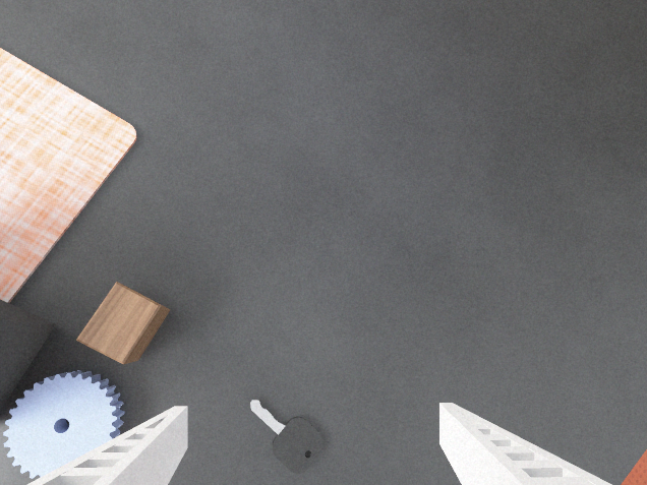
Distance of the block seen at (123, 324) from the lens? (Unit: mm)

It's 203 millimetres away.

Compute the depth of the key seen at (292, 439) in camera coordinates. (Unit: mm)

240 millimetres, roughly.

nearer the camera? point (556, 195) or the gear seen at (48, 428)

Closer: the gear seen at (48, 428)

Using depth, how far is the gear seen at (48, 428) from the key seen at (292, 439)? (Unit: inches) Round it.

Roughly 5 inches.

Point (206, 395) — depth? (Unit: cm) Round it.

24 centimetres from the camera.

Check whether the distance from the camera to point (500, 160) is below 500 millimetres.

Yes

